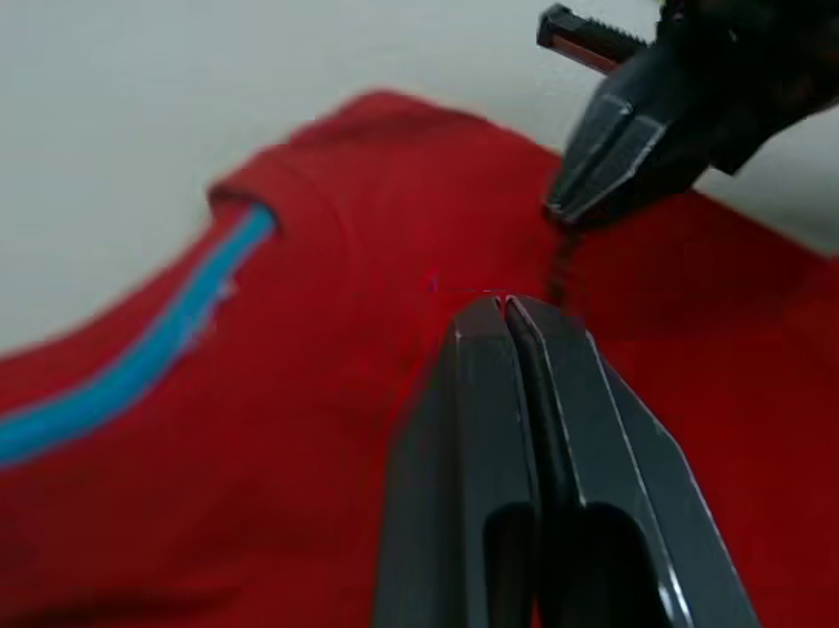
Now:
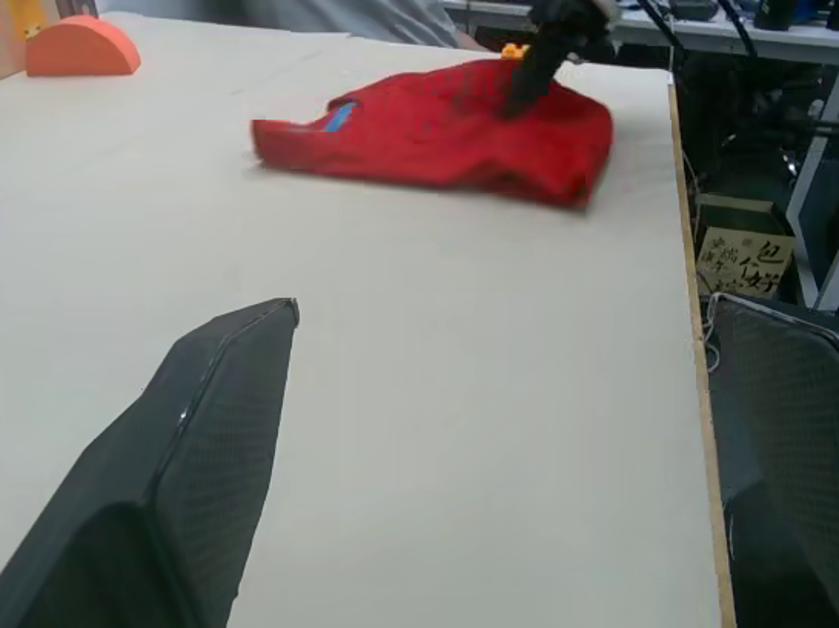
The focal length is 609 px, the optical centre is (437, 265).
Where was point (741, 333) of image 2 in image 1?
on the gripper
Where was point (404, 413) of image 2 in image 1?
hidden
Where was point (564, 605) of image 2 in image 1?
out of view
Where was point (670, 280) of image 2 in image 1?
out of view
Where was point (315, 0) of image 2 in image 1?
out of view
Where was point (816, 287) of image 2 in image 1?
out of view
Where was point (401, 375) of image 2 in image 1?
hidden
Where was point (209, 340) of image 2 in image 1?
on the gripper
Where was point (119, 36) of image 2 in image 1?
out of view
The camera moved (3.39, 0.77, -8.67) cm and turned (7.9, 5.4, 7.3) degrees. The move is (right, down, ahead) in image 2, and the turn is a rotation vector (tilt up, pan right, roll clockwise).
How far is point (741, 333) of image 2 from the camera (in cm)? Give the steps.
Match in image 1: it moves with the camera, so can't triangulate
Depth by eye ≈ 9.3 cm
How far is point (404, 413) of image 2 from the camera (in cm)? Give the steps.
Match in image 1: hidden, so can't triangulate
Depth by eye ≈ 21.4 cm
